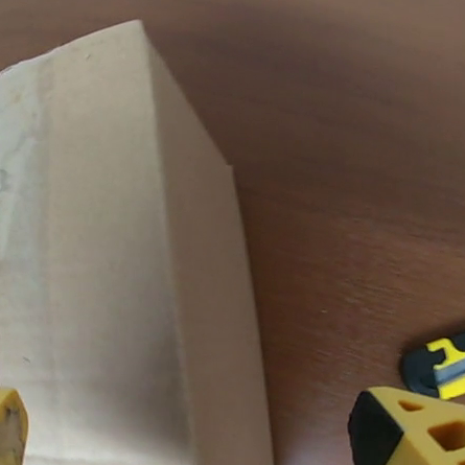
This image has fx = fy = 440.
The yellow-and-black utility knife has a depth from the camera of 21 centimeters.
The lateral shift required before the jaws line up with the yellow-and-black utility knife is 15 centimeters to the right.
